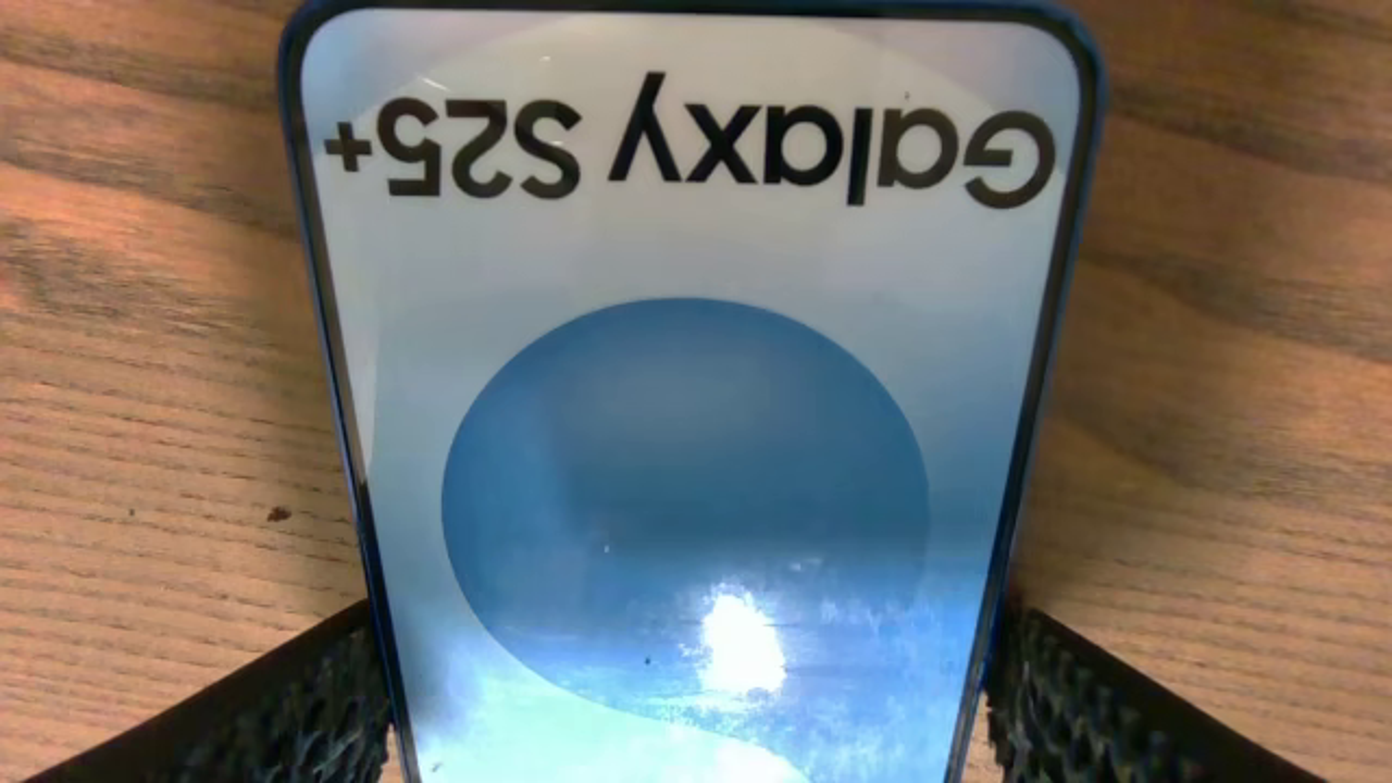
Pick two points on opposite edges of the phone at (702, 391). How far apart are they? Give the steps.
True span ≈ 7.4 cm
Endpoints: (333, 391), (1042, 391)
Span in the image = 1042 - 333 = 709 px
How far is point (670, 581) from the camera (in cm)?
8.1
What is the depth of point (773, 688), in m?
0.087
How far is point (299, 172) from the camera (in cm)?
6.6
